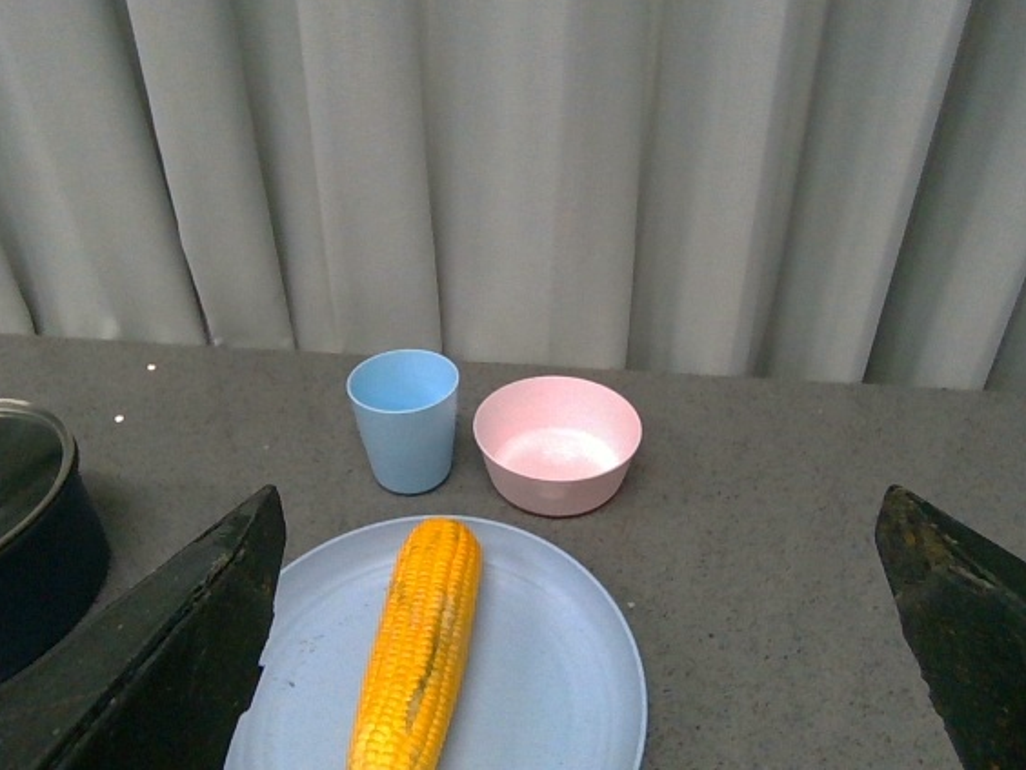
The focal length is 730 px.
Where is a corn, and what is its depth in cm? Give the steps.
Location: (415, 674)
Opposite edges: (376, 638), (464, 661)
Span in the image = sqrt((464 - 376)^2 + (661 - 638)^2) = 91 px
Real span: about 4.6 cm
Distance = focal length * real span / span in the image = 730 * 4.6 / 91 = 36.9 cm
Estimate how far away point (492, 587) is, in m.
0.437
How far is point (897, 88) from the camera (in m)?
0.526
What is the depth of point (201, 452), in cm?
56.3
